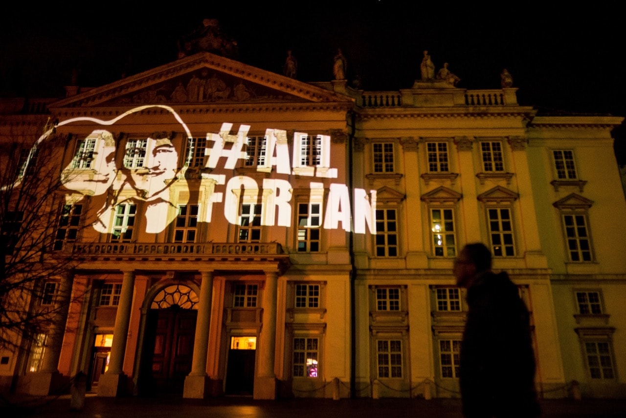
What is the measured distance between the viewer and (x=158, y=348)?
2469cm

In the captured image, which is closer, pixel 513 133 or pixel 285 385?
pixel 285 385

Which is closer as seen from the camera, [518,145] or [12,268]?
[12,268]

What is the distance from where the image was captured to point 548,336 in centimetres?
2338

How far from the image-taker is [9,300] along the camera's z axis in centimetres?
2238

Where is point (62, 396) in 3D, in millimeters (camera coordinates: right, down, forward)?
(-12298, 9179, 22281)

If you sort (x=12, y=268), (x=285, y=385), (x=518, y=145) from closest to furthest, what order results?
(x=12, y=268)
(x=285, y=385)
(x=518, y=145)

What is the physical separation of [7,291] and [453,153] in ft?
77.1

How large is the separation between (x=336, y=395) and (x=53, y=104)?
24390 millimetres

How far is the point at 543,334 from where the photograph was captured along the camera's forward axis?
2339 cm

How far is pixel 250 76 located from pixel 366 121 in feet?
25.6

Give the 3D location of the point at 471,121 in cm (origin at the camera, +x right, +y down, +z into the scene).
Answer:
(985, -543, 2827)

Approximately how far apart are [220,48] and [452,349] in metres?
23.2

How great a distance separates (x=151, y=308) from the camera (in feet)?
82.2

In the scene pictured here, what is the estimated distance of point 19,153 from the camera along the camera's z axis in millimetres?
18781

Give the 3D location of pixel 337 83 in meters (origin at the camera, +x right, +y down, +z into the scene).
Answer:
(1.55, -7.98, 28.98)

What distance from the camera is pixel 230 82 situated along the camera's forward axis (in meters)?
28.8

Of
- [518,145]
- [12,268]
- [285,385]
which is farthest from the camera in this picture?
[518,145]

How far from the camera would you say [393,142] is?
28.3 m

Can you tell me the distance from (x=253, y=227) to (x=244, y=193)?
7.08 ft

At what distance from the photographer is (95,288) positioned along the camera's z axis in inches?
1006

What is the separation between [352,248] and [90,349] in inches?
604

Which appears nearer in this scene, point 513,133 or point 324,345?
point 324,345
